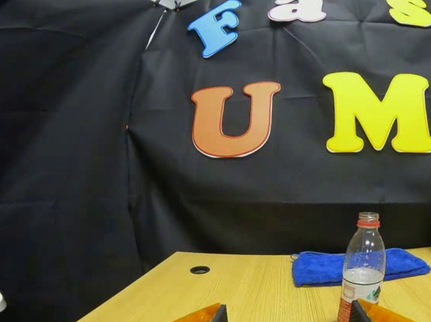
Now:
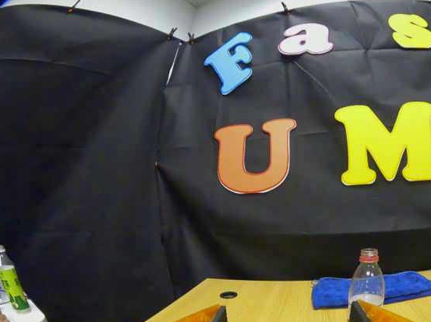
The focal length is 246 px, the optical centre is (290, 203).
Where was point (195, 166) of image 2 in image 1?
[168, 128]
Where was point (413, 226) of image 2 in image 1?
[401, 200]
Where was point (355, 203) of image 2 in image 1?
[340, 172]
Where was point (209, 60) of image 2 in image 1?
[193, 25]
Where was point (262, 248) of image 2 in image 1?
[236, 219]
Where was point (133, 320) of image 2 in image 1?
[96, 299]
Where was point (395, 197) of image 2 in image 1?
[382, 168]
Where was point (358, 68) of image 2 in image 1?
[350, 38]
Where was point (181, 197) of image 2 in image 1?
[152, 164]
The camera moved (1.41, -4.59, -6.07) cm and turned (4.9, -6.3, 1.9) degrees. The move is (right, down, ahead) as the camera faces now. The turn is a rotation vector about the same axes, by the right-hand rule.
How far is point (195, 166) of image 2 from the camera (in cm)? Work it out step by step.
Match in image 1: (168, 128)
Lens distortion: too large to triangulate
Estimated depth ~ 80.0 cm
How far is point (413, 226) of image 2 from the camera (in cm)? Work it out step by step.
Match in image 1: (401, 200)
Lens distortion: too large to triangulate
Estimated depth ~ 67.3 cm
